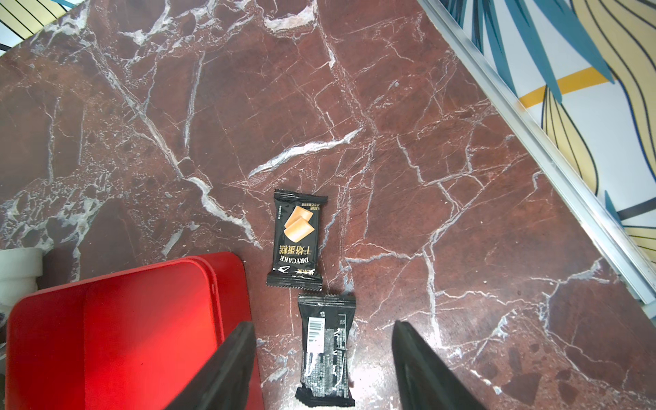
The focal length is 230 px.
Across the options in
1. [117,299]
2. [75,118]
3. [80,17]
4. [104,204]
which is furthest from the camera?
[80,17]

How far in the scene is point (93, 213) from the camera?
0.876 ft

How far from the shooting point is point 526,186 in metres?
0.22

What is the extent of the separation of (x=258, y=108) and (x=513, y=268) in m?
0.30

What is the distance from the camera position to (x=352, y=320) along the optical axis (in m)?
0.22

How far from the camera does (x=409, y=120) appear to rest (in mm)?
241

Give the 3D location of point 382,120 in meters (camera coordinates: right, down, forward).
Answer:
(0.063, -0.081, 0.244)

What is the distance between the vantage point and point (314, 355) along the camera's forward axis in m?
0.21

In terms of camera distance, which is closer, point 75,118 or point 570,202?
point 570,202

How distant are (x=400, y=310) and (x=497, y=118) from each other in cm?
20.3

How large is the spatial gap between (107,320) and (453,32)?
515 mm

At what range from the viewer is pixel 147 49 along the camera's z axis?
290mm

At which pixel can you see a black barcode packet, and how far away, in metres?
[327, 373], 0.203 metres

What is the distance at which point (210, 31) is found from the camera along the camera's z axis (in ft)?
0.93

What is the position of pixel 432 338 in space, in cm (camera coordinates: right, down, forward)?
(10.1, 11.7, 21.2)

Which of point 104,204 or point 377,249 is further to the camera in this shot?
point 104,204

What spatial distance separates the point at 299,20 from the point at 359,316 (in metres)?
0.31

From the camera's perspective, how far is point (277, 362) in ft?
0.74
